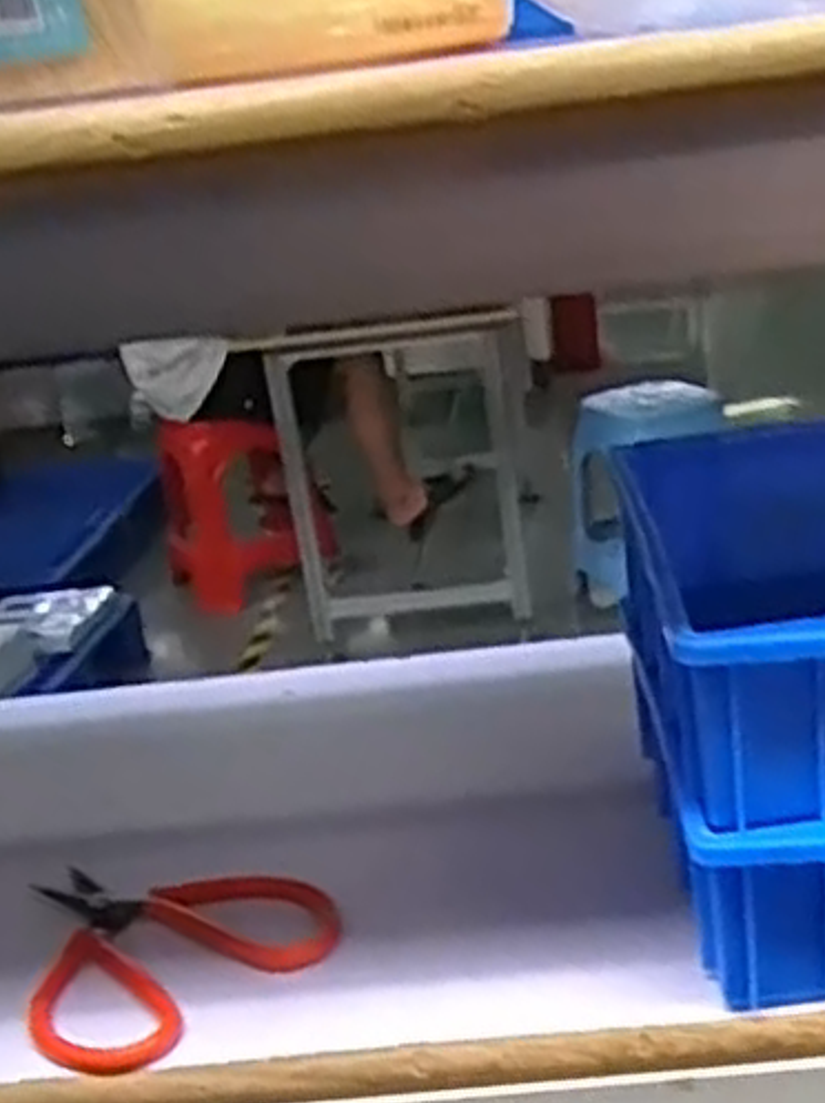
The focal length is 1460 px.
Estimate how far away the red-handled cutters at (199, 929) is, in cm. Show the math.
Edge pixels: (54, 958), (329, 956)
Physical size ~ 9.5 cm
Size in the image = sqrt((329 - 54)**2 + (958 - 956)**2) = 275 px
Depth = focal length * physical size / size in the image = 1460 * 9.5 / 275 = 50.4 cm
